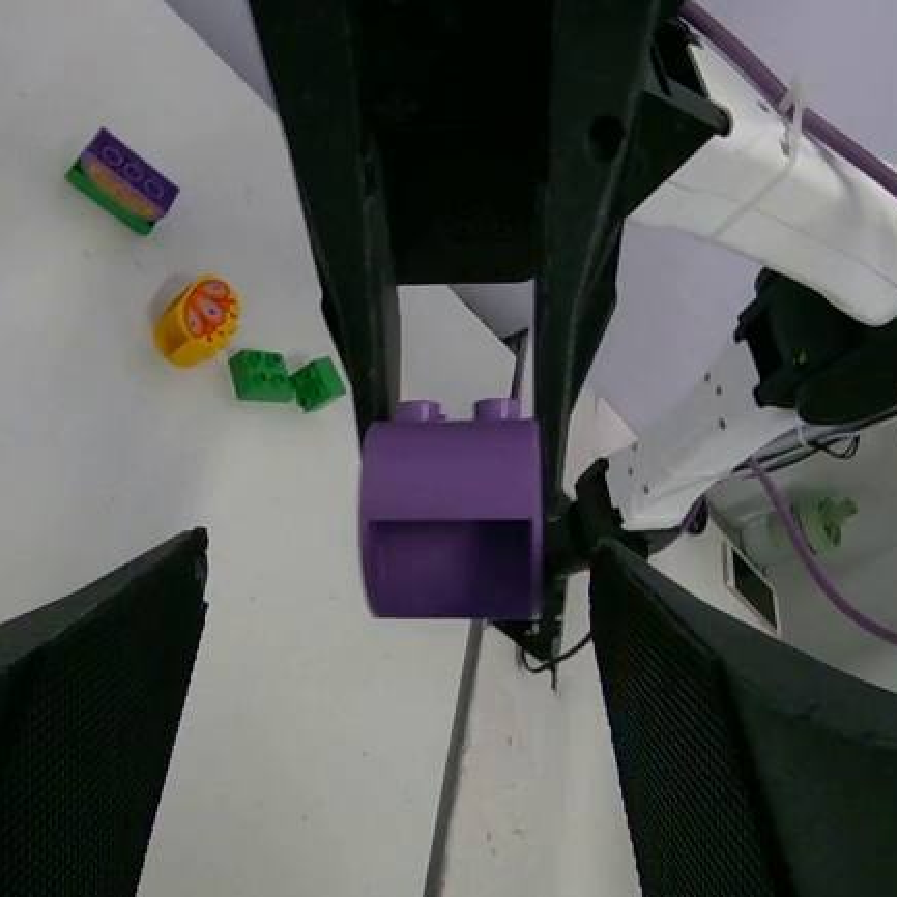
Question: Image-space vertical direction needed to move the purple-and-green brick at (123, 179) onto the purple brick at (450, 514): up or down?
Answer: Down.

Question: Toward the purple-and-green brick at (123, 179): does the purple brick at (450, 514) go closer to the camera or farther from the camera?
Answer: Farther.

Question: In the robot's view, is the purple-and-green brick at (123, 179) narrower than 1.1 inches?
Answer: No.

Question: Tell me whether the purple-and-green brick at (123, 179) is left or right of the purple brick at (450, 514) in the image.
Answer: Left.

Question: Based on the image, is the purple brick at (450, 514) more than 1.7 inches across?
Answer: No.

